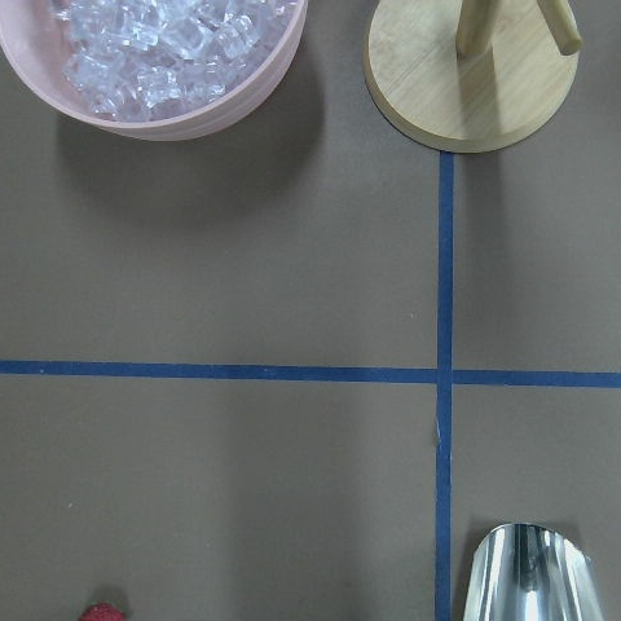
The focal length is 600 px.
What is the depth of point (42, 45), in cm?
39.4
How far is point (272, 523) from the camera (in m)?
0.408
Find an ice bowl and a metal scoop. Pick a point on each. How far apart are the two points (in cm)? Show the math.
Ice bowl: at (152, 57), depth ≈ 39.3 cm
Metal scoop: at (533, 576), depth ≈ 37.8 cm
Difference in the image plane ≈ 41.5 cm
Depth difference = 39.3 − 37.8 = 1.5 cm
Total distance = √(difference in the image plane² + depth difference²) = √(41.5² + 1.5²) = 41.5 cm
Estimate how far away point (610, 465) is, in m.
0.393
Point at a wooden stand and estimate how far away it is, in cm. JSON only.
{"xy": [471, 79], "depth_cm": 41.9}
